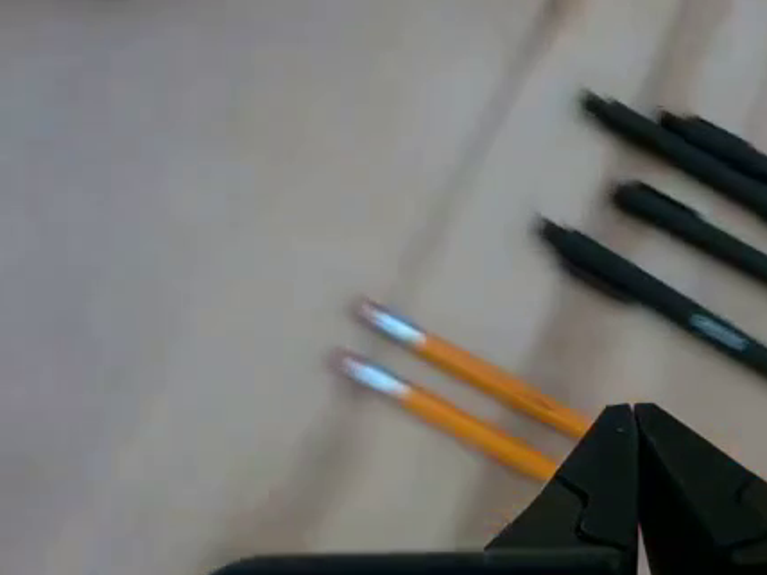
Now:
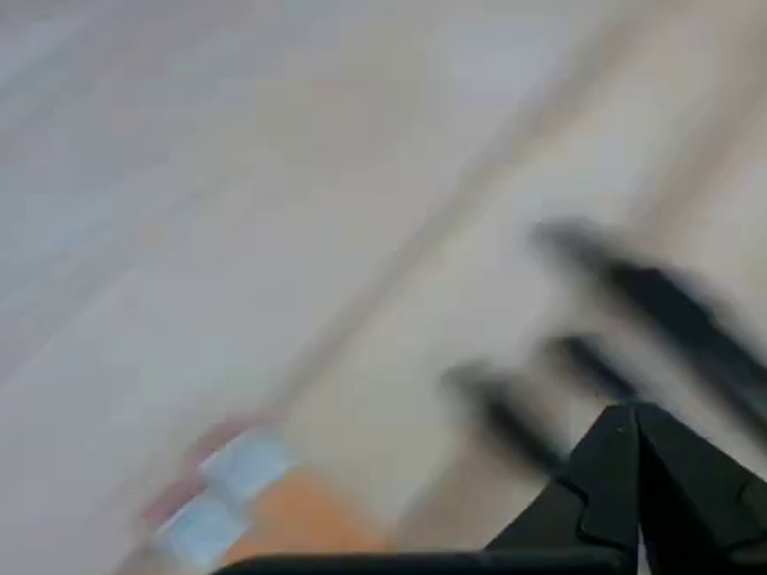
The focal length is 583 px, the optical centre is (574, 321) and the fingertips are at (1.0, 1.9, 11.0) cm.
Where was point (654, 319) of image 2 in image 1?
[677, 167]
